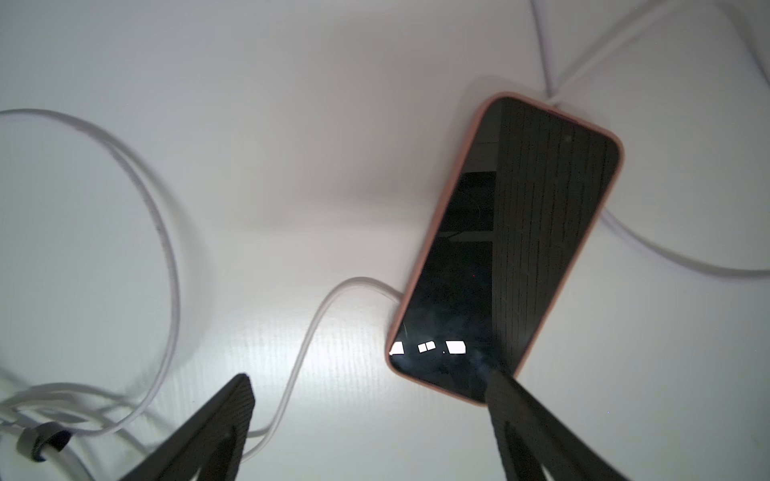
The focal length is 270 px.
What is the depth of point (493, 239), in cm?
14.8
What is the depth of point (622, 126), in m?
0.146
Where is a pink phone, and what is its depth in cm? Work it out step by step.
Position in the image: (535, 169)
Opposite edges: (431, 222), (565, 279)
Size in the image = sqrt((565 - 431)^2 + (279 - 222)^2) = 146 px
Physical size: about 8.1 cm
Depth = focal length * physical size / size in the image = 270 * 8.1 / 146 = 15.0 cm
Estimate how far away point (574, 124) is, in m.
0.139
